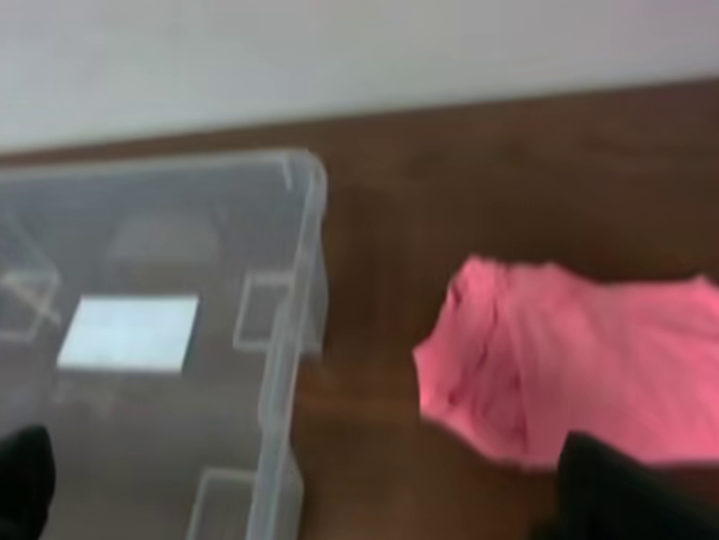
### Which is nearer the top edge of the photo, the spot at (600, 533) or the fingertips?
the fingertips

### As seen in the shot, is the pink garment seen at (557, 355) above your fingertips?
yes

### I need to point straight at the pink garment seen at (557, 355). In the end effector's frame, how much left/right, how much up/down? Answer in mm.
right 165 mm / down 112 mm

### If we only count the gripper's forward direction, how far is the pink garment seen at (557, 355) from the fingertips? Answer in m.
0.213 m

